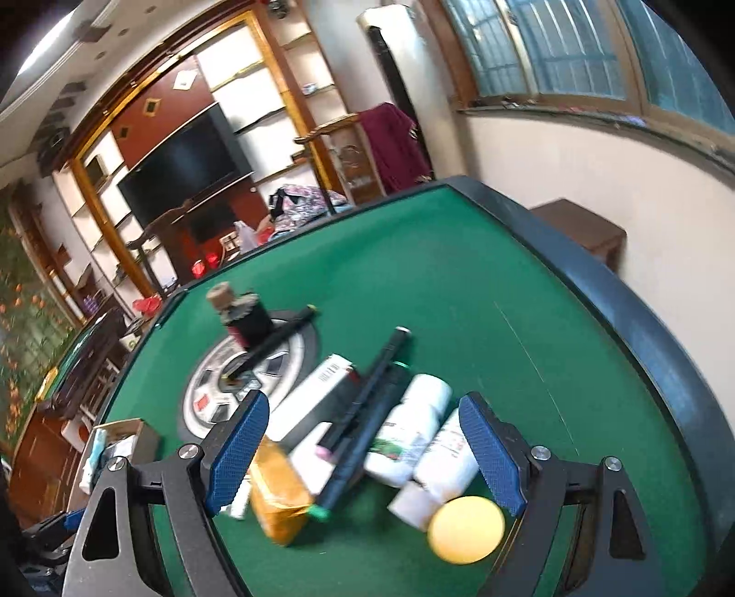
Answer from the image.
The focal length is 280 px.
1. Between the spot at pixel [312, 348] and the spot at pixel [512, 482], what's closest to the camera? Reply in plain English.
Checking the spot at pixel [312, 348] against the spot at pixel [512, 482], the one with less depth is the spot at pixel [512, 482].
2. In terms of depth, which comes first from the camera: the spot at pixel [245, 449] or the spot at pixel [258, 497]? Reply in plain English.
Of the spot at pixel [258, 497] and the spot at pixel [245, 449], the one nearer the lens is the spot at pixel [245, 449].
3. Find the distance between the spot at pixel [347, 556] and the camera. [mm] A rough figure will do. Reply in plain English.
The z-distance from the camera to the spot at pixel [347, 556] is 137 mm.
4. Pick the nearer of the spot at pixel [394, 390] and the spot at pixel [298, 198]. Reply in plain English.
Between the spot at pixel [394, 390] and the spot at pixel [298, 198], the one that comes first in depth is the spot at pixel [394, 390].
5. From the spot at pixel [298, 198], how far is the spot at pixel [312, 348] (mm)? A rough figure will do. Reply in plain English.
Straight-line distance, the spot at pixel [298, 198] to the spot at pixel [312, 348]: 1648 mm.
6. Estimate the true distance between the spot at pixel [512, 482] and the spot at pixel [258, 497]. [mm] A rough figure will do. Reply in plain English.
Going straight from the spot at pixel [512, 482] to the spot at pixel [258, 497] covers 165 mm.
